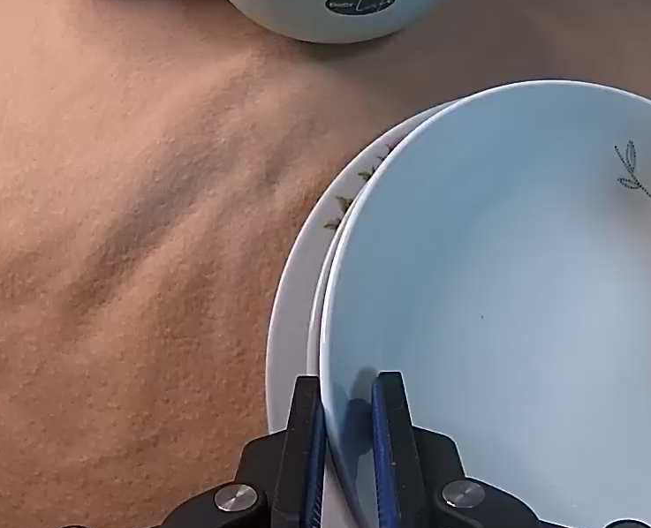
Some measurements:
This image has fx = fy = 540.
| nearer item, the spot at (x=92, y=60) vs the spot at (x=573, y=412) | The spot at (x=573, y=412). |
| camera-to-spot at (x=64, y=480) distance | 0.151 meters. |
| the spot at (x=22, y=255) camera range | 0.178 meters. |
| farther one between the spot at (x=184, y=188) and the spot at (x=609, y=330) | The spot at (x=184, y=188). |
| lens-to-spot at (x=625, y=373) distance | 0.153 meters. |
